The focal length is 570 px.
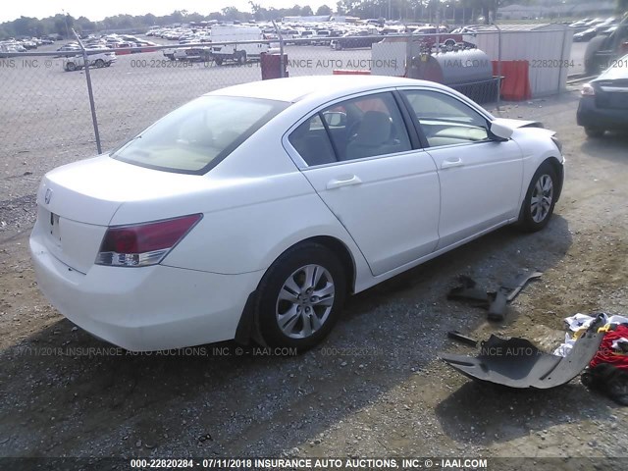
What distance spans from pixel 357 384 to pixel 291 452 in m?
0.66

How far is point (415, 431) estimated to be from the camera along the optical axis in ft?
9.71

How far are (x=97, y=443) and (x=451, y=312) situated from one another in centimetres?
250

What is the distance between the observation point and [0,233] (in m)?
6.00

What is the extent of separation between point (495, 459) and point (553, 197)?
143 inches

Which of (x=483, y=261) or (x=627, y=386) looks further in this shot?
(x=483, y=261)

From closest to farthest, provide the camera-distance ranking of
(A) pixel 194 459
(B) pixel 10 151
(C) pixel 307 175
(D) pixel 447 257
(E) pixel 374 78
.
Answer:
(A) pixel 194 459
(C) pixel 307 175
(E) pixel 374 78
(D) pixel 447 257
(B) pixel 10 151

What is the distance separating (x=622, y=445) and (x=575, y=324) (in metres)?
1.16

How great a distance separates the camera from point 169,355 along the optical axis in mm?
3693

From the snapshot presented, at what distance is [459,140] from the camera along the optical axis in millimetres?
4598

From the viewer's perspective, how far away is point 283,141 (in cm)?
350

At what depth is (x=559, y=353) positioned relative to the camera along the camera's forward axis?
351 centimetres

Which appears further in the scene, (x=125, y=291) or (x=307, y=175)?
(x=307, y=175)

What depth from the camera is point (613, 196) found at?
6.66 m

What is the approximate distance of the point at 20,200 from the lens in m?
6.98

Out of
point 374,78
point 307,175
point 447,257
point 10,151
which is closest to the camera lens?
point 307,175

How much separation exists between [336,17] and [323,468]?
7636 centimetres

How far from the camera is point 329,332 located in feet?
12.3

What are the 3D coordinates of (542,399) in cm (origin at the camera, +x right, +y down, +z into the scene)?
(125, 90, 313)

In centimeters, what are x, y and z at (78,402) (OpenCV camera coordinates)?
(-134, 96, 326)

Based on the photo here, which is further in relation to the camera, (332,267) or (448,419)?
(332,267)

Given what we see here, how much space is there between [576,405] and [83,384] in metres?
2.82

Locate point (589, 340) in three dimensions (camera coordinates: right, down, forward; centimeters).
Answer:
(154, 59, 320)
